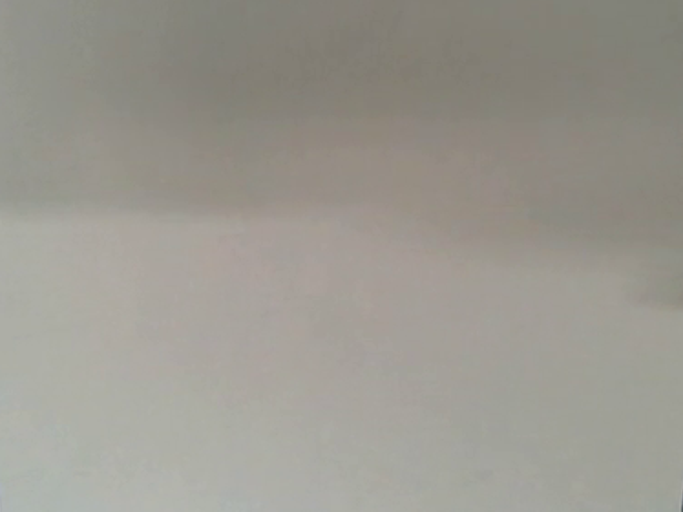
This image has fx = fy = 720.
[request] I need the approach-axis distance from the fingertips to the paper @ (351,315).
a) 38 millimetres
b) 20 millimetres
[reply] a) 38 millimetres
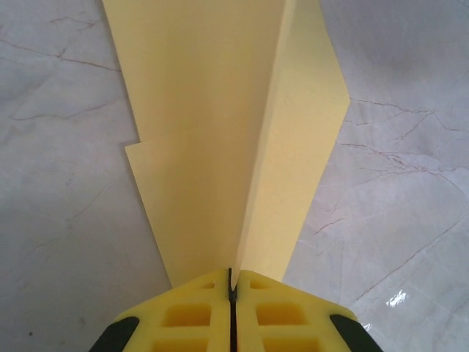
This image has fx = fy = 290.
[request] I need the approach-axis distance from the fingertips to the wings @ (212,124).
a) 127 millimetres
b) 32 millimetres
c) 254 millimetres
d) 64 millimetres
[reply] b) 32 millimetres
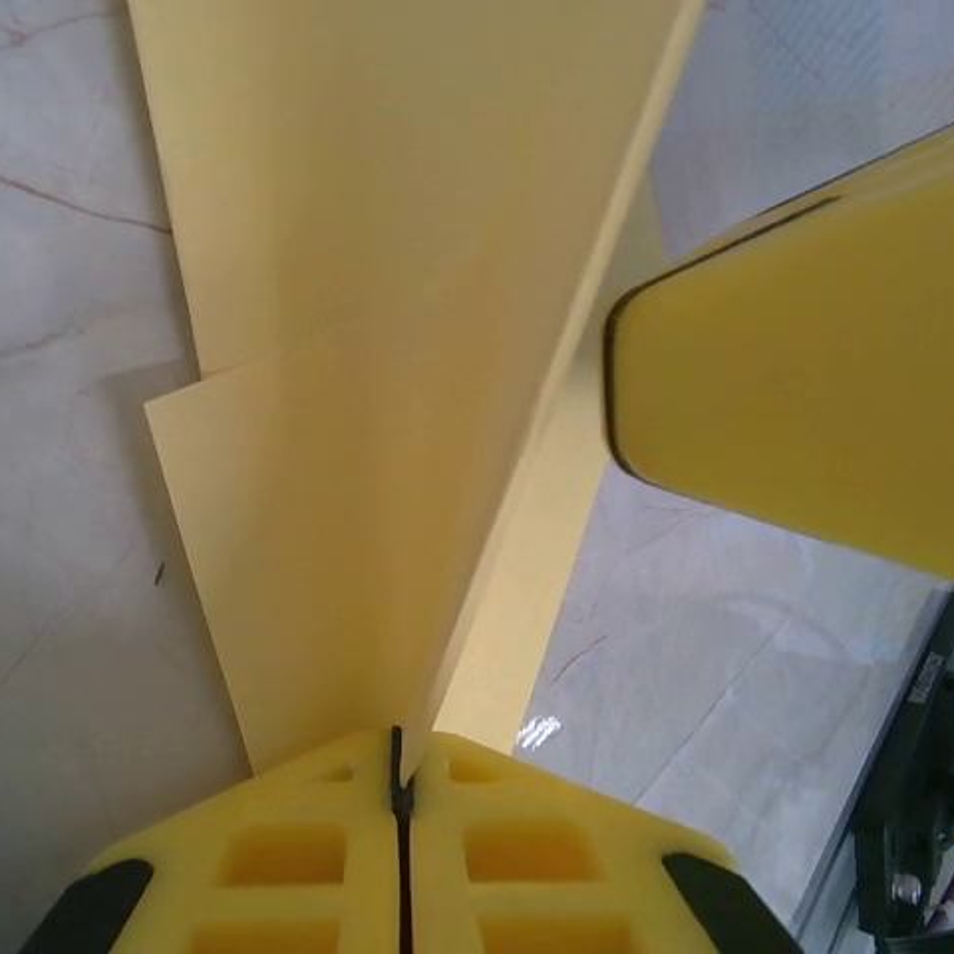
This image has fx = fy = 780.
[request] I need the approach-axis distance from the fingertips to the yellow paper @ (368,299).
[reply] 24 millimetres
